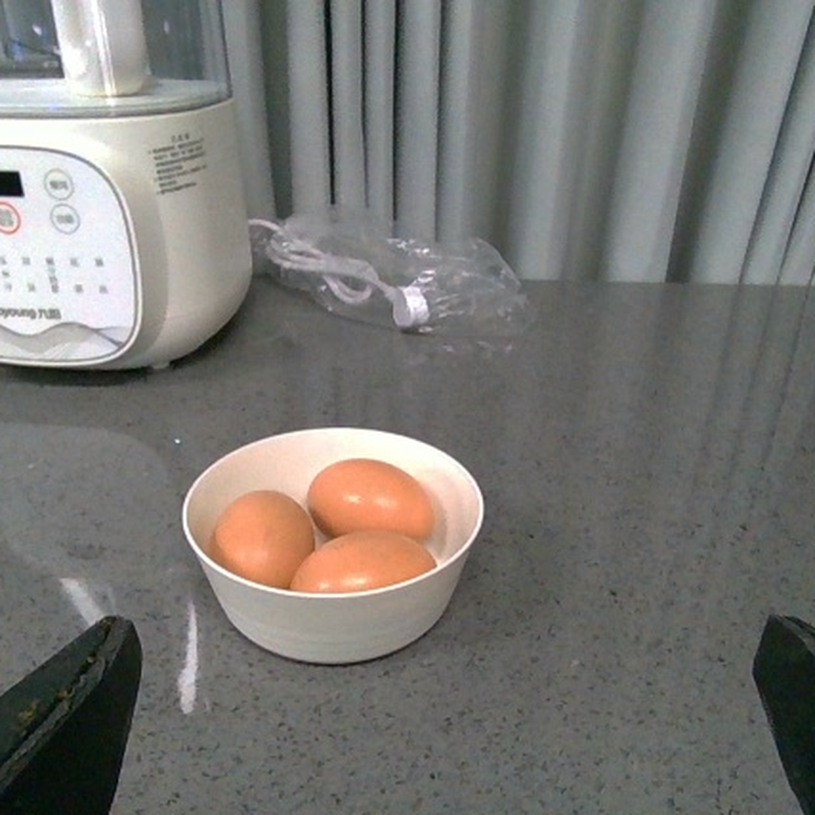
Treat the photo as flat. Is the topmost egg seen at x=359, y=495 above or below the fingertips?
above
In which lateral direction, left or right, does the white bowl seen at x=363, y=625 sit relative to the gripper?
left
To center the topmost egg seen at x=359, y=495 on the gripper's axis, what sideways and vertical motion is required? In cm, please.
1.4 cm to the left and 10.4 cm down
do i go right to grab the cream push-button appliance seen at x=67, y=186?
no
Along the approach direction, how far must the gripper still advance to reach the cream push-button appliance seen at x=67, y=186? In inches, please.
14.7 in
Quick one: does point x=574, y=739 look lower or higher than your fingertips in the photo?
lower
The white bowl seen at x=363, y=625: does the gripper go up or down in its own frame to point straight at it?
down
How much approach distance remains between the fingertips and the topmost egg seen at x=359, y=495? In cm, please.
20.1 cm
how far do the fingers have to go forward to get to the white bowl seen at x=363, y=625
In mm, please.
129 mm
